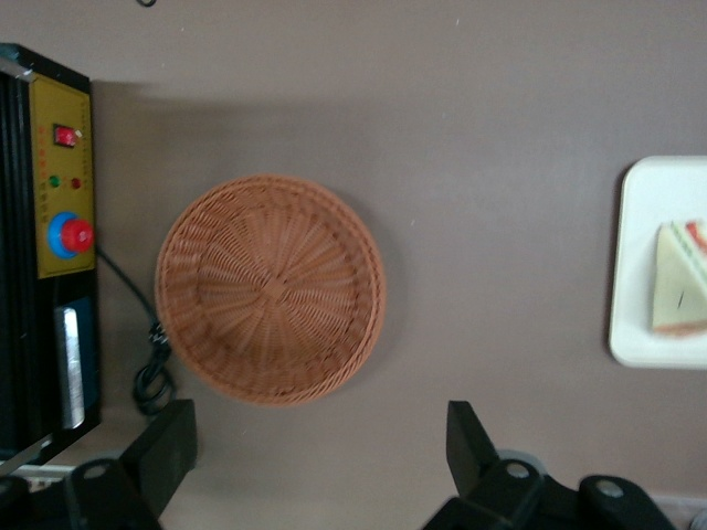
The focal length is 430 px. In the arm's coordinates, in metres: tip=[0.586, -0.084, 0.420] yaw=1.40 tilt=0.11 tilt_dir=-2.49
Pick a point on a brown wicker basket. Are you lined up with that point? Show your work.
Brown wicker basket: pixel (271, 286)
Spot straight below the gripper: (368, 285)
Offset right in the image ≈ -0.132 m
Offset up in the image ≈ -0.006 m
Image right, in the arm's axes = (cos(yaw), sin(yaw)) = (cos(1.40), sin(1.40)) = (0.170, 0.985)
Image up, in the arm's axes = (-sin(yaw), cos(yaw)) = (-0.985, 0.170)
Move = offset right × image right + offset up × image up = -0.132 × (0.170, 0.985) + (-0.006) × (-0.985, 0.170) = (-0.017, -0.131) m
New position = tip + move = (0.586, -0.084) + (-0.017, -0.131) = (0.569, -0.215) m
Length of the move = √((-0.017)² + (-0.131)²) = 0.132 m
Lined up (within 0.02 m)? 0.132 ≥ 0.02, so no
